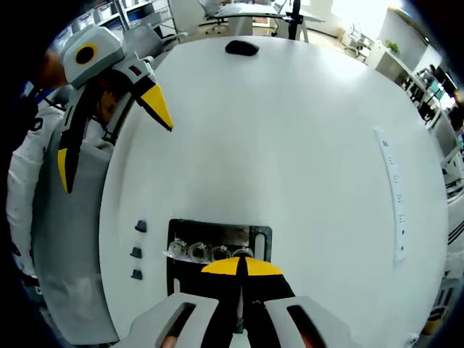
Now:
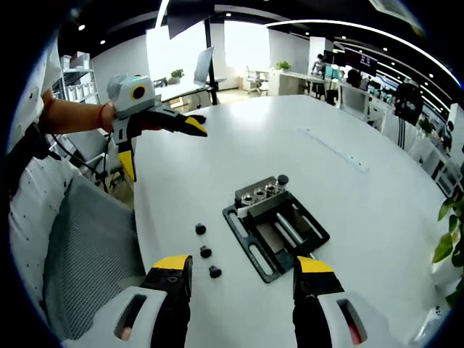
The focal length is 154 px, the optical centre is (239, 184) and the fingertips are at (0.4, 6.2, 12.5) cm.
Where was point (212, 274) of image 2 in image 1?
[135, 275]
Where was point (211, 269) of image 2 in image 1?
[136, 271]
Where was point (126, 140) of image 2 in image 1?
[69, 128]
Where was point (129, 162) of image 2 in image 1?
[63, 165]
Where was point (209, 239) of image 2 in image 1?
[146, 242]
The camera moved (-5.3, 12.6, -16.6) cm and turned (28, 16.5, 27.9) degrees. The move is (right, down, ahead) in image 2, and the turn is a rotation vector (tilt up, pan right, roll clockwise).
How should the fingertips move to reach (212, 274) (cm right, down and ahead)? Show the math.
Same point in image 1: (135, 275)
Lens distortion: too large to triangulate
Estimated depth ~ 19.3 cm
Right of the camera ~ -3.9 cm
Down from the camera ~ 12.9 cm
Offset = (right, down, depth) - fingertips = (-3.9, 12.9, 19.3) - (0.4, 6.2, 12.5) = (-4.3, 6.7, 6.8) cm
Between the fingers? no
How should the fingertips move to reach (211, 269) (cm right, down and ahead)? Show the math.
Same point in image 1: (136, 271)
Lens distortion: too large to triangulate
Estimated depth ~ 19.6 cm
Right of the camera ~ -4.1 cm
Down from the camera ~ 12.3 cm
Offset = (right, down, depth) - fingertips = (-4.1, 12.3, 19.6) - (0.4, 6.2, 12.5) = (-4.5, 6.1, 7.1) cm
Between the fingers? no
